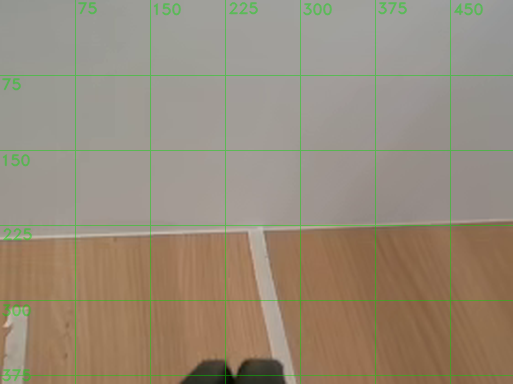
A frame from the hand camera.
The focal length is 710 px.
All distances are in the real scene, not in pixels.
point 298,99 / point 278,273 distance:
14cm
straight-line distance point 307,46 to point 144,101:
10cm
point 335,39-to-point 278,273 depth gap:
10cm
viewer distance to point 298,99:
45cm
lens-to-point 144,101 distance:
43cm
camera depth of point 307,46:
42cm
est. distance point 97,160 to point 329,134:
15cm
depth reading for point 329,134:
48cm
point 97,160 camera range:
46cm
